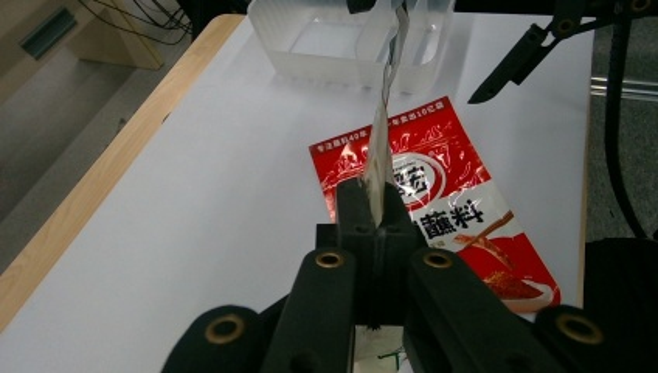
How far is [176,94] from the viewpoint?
0.518 m

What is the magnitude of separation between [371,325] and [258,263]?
0.855 ft

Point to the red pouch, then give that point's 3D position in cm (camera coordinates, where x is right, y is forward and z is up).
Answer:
[458,202], at (12.1, 31.4, -1.5)

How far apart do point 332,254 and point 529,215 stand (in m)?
0.287

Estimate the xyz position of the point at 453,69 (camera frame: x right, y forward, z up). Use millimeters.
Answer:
(151, 407, 142)

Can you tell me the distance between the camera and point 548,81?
371 mm

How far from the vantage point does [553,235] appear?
0.288 meters

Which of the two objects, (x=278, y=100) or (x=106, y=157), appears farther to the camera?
(x=106, y=157)

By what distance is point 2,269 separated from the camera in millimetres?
1161

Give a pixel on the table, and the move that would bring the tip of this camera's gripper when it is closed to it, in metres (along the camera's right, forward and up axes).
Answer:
(194, 210), offset (-0.160, 0.262, -0.019)

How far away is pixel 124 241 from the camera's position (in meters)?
0.372

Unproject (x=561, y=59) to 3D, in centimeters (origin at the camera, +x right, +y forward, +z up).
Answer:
(26.6, 38.4, 14.6)

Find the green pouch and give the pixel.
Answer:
(380, 146)

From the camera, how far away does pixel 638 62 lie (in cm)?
107.7

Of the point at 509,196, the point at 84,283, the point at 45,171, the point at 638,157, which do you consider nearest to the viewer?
the point at 509,196

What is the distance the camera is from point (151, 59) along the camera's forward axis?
5.059 feet

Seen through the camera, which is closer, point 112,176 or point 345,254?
point 345,254

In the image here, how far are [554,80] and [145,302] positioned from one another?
0.492m

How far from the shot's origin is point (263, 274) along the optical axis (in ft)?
1.055

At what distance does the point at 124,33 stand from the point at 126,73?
233mm
